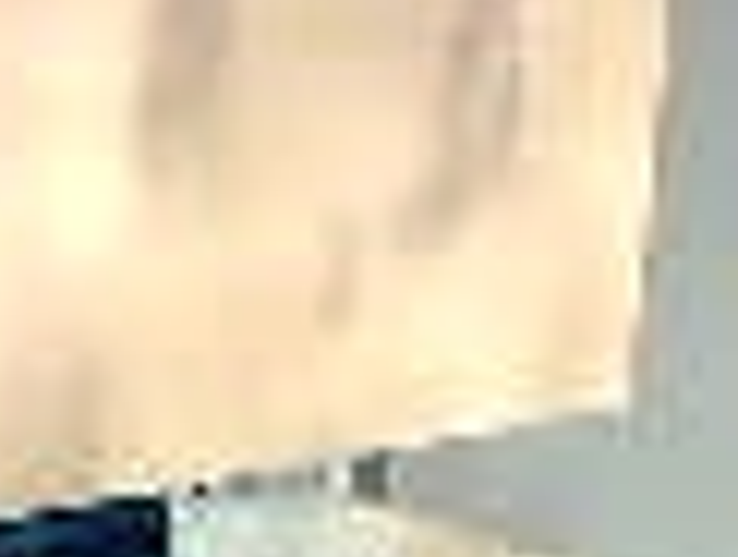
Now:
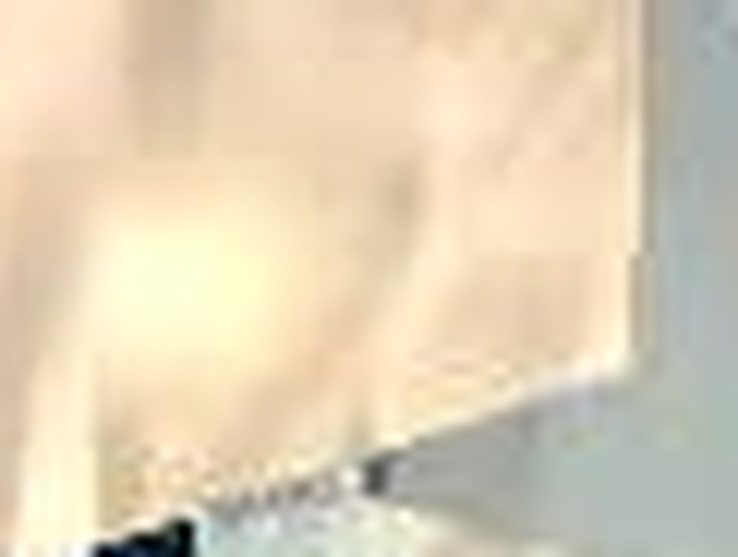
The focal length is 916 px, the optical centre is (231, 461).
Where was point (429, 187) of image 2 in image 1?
[436, 200]
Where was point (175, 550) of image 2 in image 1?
[149, 532]
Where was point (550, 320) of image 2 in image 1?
[551, 337]
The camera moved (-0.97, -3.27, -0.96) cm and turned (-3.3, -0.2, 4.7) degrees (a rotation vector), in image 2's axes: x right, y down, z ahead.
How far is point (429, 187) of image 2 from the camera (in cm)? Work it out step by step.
Match in image 1: (436, 200)
Lens distortion: too large to triangulate
Estimated depth ≈ 50.6 cm
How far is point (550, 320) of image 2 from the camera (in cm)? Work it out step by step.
Match in image 1: (551, 337)
Lens distortion: too large to triangulate
Estimated depth ≈ 63.1 cm
